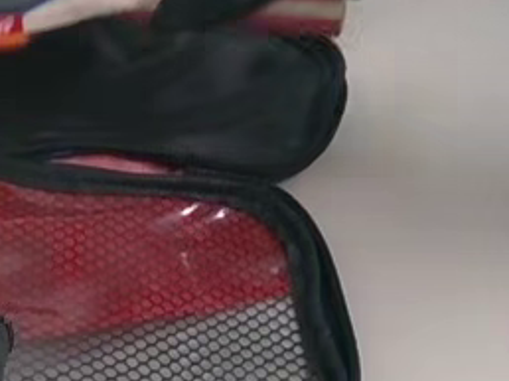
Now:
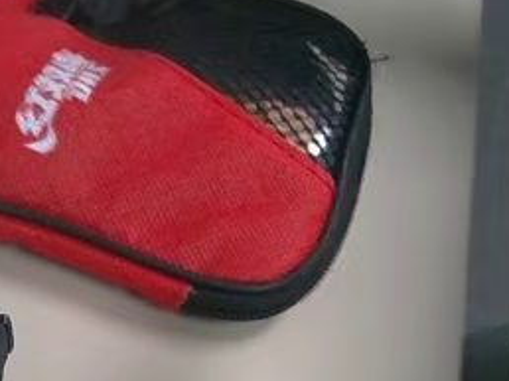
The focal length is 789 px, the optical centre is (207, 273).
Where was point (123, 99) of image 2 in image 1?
out of view
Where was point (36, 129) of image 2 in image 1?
out of view
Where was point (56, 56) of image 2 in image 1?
out of view
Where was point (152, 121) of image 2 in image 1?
out of view
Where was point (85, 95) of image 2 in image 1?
out of view
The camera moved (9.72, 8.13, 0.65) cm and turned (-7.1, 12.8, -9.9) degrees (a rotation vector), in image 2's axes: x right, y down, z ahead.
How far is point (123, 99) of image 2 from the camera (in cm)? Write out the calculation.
In image 1: out of view, so can't triangulate
Depth: about 20.0 cm
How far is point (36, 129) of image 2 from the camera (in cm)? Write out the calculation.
In image 1: out of view, so can't triangulate
Depth: about 19.1 cm
